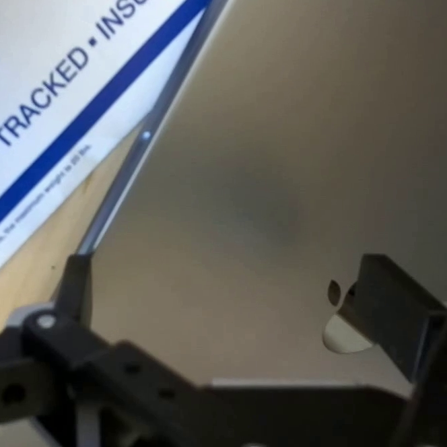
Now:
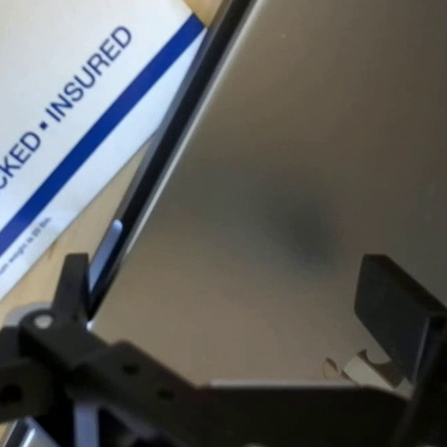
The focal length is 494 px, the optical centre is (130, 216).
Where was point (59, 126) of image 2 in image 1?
[108, 44]
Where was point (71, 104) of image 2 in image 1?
[122, 20]
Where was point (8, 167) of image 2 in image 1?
[53, 84]
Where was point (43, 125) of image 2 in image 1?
[92, 41]
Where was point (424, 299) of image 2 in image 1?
on the gripper
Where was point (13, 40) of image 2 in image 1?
out of view
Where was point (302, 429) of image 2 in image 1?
on the gripper
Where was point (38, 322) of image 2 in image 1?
on the gripper
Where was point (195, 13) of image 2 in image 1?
out of view
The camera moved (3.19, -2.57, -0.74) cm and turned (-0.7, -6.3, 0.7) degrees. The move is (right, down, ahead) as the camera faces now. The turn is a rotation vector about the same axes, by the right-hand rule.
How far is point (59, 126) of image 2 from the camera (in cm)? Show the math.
In image 1: (108, 44)
Lens distortion: small
With the camera's turn undone = (108, 44) rotated by (0.7, 6.3, -0.7) degrees = (160, 37)
Disparity in x = 160 − 59 = 101 px
Pixels from centre = 160 − 130 = 30 px
Depth = (focal length × move right − pixels from centre × move ahead) / disparity = (494 × 3.19 − 30 × (-0.74)) / 101 = (1575.86 − (-22.2)) / 101 = 1598.06 / 101 = 15.8 cm
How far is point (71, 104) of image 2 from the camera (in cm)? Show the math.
In image 1: (122, 20)
Lens distortion: small
With the camera's turn undone = (122, 20) rotated by (0.7, 6.3, -0.7) degrees = (174, 12)
Disparity in x = 174 − 71 = 103 px
Pixels from centre = 174 − 130 = 44 px
Depth = (focal length × move right − pixels from centre × move ahead) / disparity = (494 × 3.19 − 44 × (-0.74)) / 103 = (1575.86 − (-32.56)) / 103 = 1608.42 / 103 = 15.6 cm
